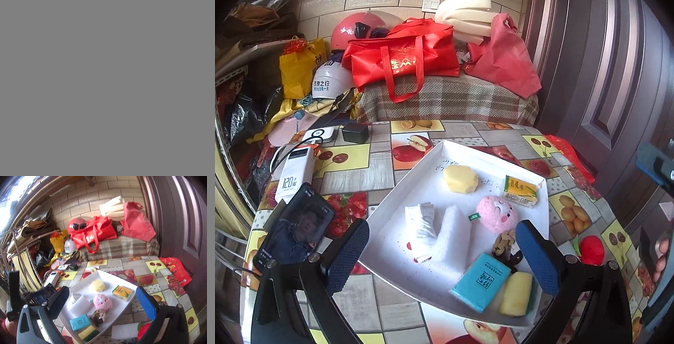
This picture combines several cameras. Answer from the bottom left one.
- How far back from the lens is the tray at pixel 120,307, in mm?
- 270 millimeters.
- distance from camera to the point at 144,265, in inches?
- 18.1 inches.
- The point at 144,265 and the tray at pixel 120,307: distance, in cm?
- 31.6 centimeters.
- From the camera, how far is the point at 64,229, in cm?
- 95.1 centimeters.
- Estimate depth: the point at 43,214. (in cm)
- 73.1 centimeters.
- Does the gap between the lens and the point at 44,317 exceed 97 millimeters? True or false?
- False.
